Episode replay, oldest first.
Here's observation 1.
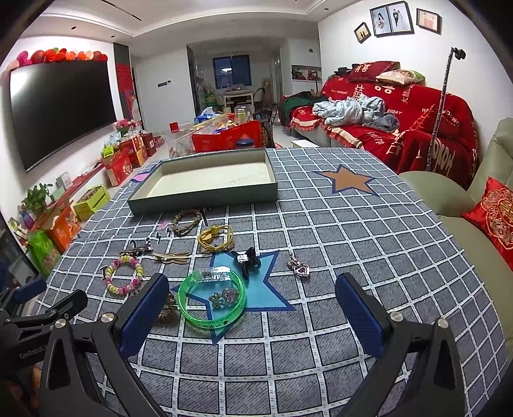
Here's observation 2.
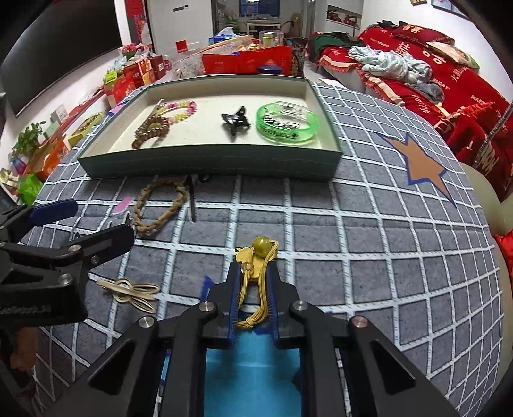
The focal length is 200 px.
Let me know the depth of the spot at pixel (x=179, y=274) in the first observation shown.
Measured from the camera, the spot at pixel (x=179, y=274) in the first observation shown is 23.0 cm away.
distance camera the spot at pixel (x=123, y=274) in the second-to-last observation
The estimated depth of the spot at pixel (x=123, y=274) in the second-to-last observation from the camera is 23.1 cm.
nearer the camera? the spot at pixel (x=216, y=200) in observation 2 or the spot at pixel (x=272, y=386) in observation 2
Depth-wise, of the spot at pixel (x=216, y=200) in observation 2 and the spot at pixel (x=272, y=386) in observation 2, the nearer is the spot at pixel (x=272, y=386) in observation 2.
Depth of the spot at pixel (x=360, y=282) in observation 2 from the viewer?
The estimated depth of the spot at pixel (x=360, y=282) in observation 2 from the camera is 12.3 cm.
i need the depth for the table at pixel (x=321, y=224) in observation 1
Measured from the camera, the table at pixel (x=321, y=224) in observation 1 is 28.4 cm away.
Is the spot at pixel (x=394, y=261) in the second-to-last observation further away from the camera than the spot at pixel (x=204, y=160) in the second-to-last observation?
no
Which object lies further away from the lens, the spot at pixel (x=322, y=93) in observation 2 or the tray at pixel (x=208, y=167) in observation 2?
Between the spot at pixel (x=322, y=93) in observation 2 and the tray at pixel (x=208, y=167) in observation 2, the greater distance from the camera belongs to the spot at pixel (x=322, y=93) in observation 2.
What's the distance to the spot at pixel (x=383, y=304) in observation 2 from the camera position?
The spot at pixel (x=383, y=304) in observation 2 appears at a camera distance of 11.2 cm.
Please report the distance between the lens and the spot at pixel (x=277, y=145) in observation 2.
The depth at the spot at pixel (x=277, y=145) in observation 2 is 14.5 cm.
